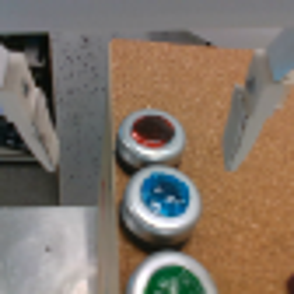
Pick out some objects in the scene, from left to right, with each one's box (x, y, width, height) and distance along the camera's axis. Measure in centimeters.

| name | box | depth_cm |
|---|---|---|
| silver jar with red top | [116, 108, 70, 60] | 35.3 |
| silver jar with blue top | [122, 164, 78, 81] | 30.5 |

